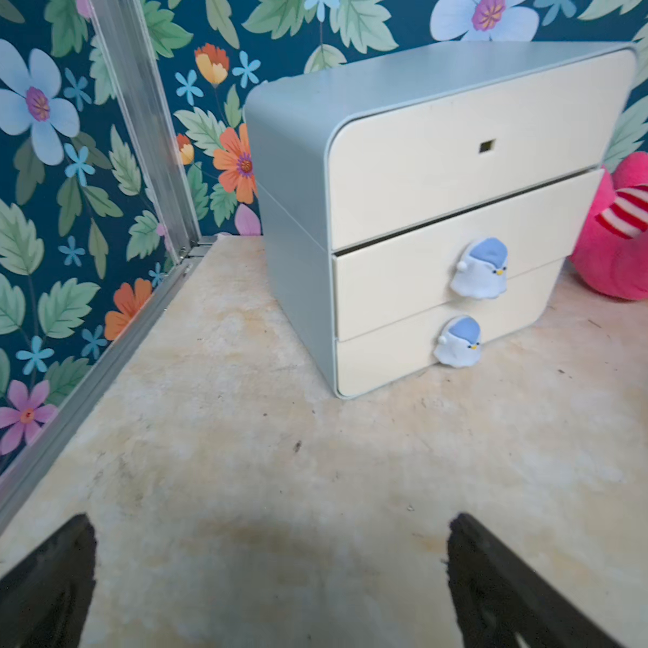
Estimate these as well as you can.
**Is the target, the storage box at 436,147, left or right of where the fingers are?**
Right

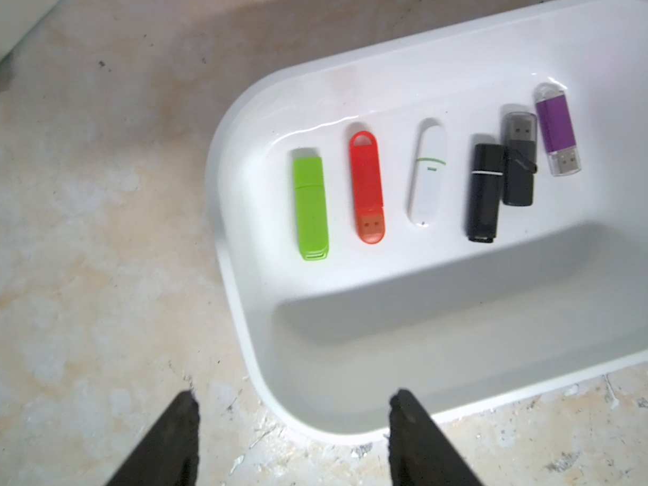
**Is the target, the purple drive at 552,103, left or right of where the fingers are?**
Right

